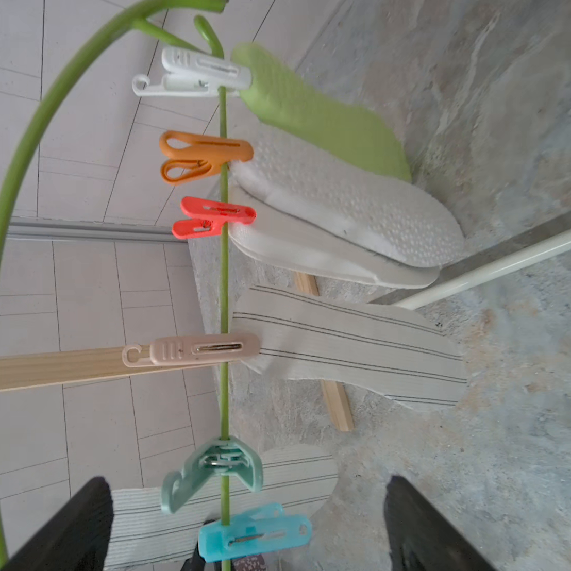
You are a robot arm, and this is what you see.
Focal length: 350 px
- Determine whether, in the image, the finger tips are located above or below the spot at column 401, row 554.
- In the image, the finger tips are above the spot at column 401, row 554.
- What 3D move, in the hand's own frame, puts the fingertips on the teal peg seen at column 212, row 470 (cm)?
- Move 1.5 centimeters to the left, 5.6 centimeters down and 5.0 centimeters forward.
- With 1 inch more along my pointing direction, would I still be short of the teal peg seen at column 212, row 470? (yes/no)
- Yes
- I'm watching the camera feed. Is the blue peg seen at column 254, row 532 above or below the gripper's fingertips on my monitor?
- In the picture, the blue peg seen at column 254, row 532 is below the gripper's fingertips.
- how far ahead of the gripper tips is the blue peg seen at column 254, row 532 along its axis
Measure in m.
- 0.043 meters forward.
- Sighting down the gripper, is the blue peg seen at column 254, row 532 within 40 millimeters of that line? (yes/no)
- No
